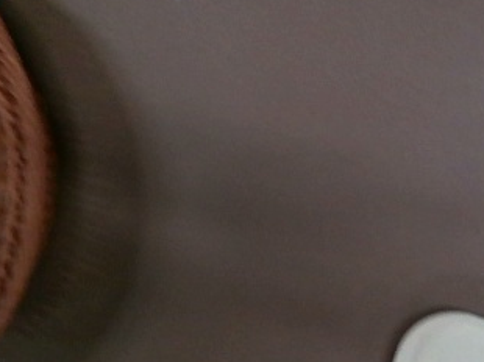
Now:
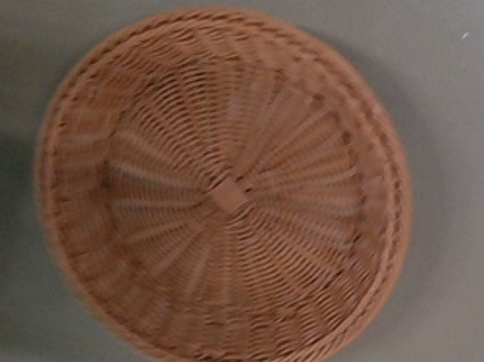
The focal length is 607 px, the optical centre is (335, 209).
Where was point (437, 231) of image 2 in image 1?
[126, 249]
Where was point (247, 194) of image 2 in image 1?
out of view
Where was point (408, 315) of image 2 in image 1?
[84, 360]
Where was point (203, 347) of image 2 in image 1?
out of view
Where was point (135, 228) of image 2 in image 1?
out of view
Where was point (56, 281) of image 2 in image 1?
out of view
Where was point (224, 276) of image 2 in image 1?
out of view
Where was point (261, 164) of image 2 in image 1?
out of view
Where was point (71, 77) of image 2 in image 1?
out of view
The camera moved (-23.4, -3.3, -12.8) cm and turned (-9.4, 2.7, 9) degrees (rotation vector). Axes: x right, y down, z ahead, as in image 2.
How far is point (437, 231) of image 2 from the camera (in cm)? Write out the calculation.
Match in image 1: (126, 249)
Lens distortion: small
Without the rotation = (126, 249) rotated by (9.4, -2.7, -9) degrees = (95, 184)
Parallax in x = 95 - 437 = -342 px
Pixels from centre = 95 - 335 = -240 px
Depth = (focal length * move right - pixels from centre * move ahead) / parallax = (607 * (-23.4) - (-240) * (-12.8)) / (-342) = (-14203.8 - 3072) / (-342) = -17275.8 / (-342) = 50.5 cm
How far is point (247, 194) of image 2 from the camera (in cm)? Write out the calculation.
Match in image 1: out of view, so can't triangulate
Depth ~ 49.2 cm
